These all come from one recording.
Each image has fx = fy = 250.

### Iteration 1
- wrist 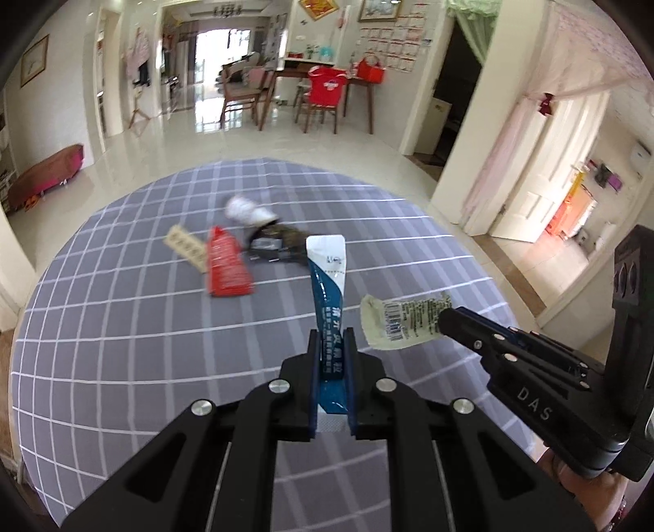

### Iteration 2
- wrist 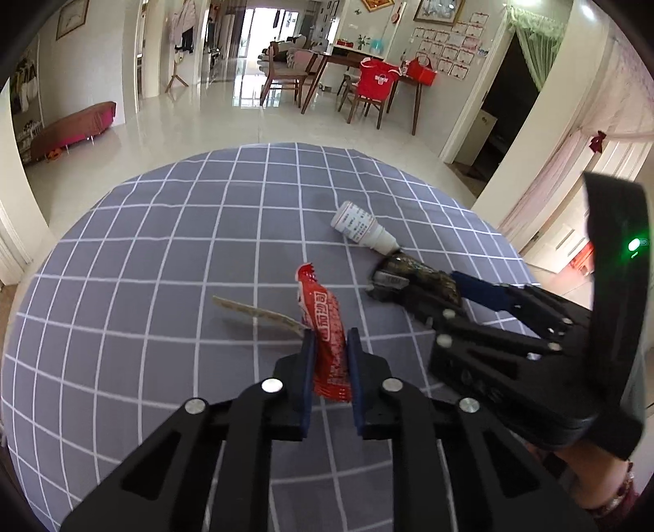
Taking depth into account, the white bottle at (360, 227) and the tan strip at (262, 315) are 91 mm apart.
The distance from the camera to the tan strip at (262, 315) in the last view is 134 mm.
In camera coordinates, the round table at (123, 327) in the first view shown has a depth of 149 mm.
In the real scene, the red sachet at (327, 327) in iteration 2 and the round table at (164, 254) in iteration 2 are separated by 122 mm, point to point.
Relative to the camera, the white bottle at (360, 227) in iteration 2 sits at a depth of 176 mm.
